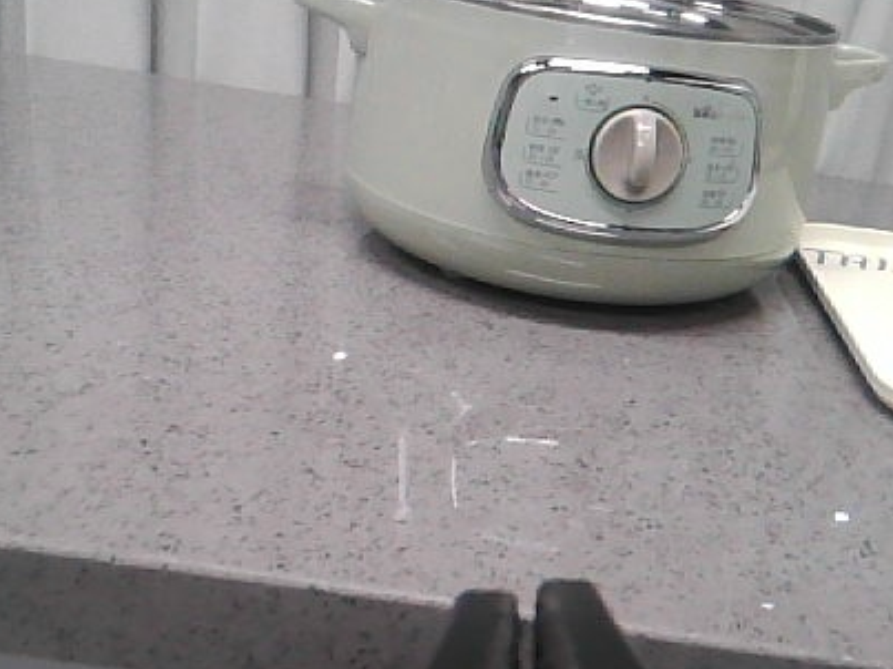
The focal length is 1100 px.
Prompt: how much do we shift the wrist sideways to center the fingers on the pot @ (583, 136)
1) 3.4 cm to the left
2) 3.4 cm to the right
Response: 2)

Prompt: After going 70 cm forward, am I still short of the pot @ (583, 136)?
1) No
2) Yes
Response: 1)

